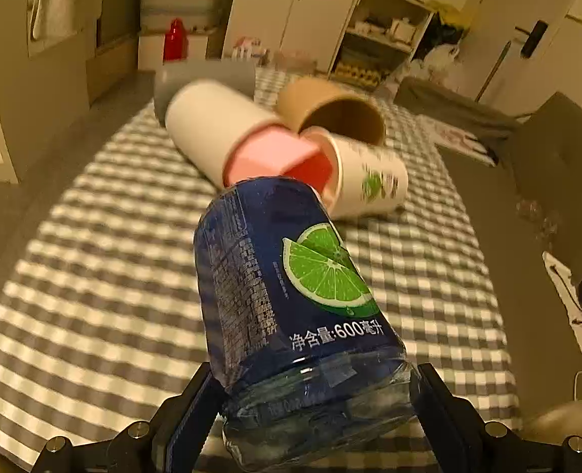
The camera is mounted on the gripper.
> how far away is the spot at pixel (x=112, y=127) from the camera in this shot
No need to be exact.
117 centimeters
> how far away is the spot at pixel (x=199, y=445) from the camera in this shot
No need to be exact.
8 centimeters
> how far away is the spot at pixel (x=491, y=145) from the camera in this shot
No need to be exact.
111 centimeters
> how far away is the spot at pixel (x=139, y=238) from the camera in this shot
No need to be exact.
20 centimeters
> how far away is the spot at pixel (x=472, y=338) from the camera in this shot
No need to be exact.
20 centimeters
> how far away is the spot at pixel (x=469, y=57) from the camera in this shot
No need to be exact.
156 centimeters
